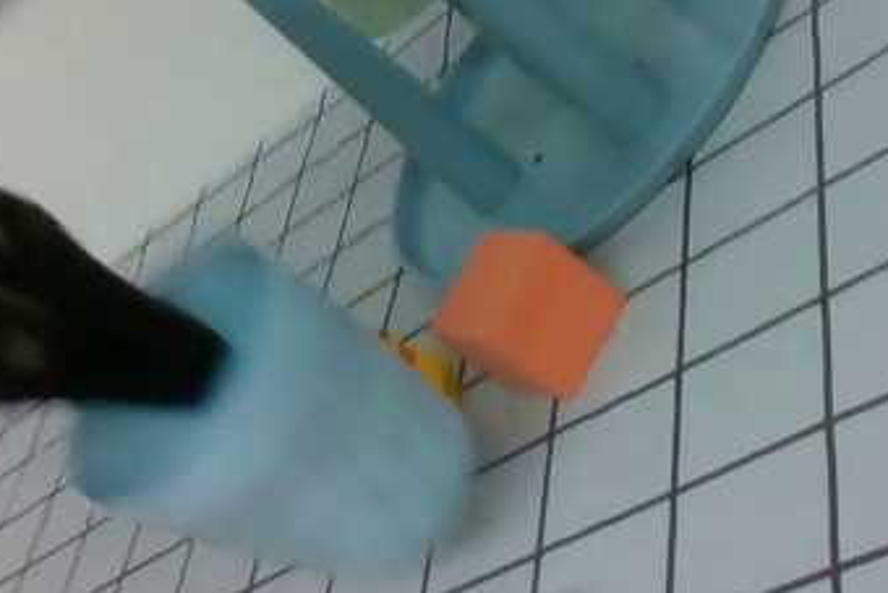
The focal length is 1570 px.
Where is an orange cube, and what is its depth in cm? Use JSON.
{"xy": [528, 317], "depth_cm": 41.6}
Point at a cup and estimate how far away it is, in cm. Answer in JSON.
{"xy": [299, 419], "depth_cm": 34.7}
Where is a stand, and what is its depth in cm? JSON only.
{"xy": [701, 9], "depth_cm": 48.3}
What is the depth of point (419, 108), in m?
0.487
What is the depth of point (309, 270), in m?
0.593
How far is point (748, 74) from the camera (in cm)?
44.7
